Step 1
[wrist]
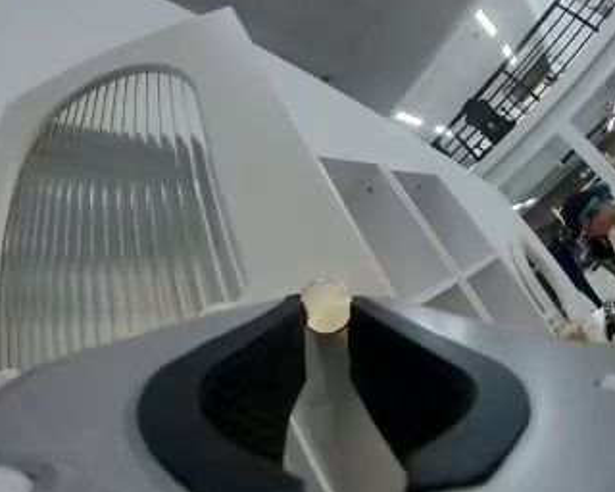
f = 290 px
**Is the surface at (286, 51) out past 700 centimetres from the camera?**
No.

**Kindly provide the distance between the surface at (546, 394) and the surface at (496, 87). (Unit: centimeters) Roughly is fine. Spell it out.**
Five hundred forty-five centimetres.

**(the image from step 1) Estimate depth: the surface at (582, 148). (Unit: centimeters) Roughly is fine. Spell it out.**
Two hundred seventy centimetres.

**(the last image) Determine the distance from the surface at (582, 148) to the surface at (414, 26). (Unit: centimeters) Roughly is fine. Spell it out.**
Three hundred fifty-two centimetres.

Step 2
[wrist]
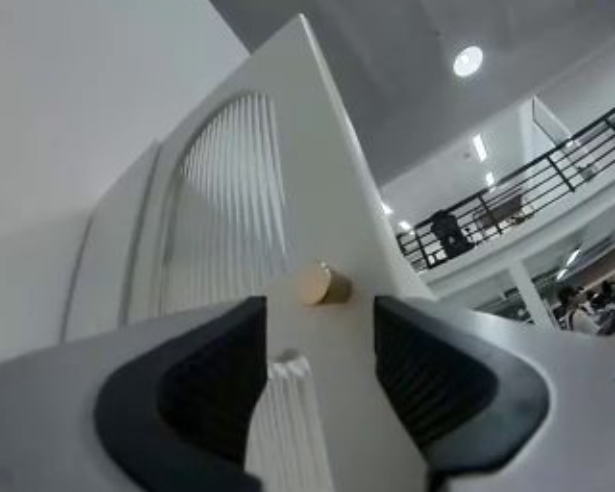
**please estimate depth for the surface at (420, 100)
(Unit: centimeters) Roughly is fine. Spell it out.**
Four hundred seventy-four centimetres.

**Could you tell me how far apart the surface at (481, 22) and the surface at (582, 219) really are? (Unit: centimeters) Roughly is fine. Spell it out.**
Three hundred fifty-eight centimetres.

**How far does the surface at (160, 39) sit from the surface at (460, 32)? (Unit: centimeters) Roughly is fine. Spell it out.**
Four hundred ninety centimetres.

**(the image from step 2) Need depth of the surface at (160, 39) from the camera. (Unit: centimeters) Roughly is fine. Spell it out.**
Eighty-six centimetres.

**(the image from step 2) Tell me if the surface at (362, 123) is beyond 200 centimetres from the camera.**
Yes.

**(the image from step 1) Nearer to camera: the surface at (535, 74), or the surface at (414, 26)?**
The surface at (535, 74).

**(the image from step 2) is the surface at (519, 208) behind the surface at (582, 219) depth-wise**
Yes.

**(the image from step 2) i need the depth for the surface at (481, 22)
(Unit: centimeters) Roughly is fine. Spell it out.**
Three hundred thirty-two centimetres.

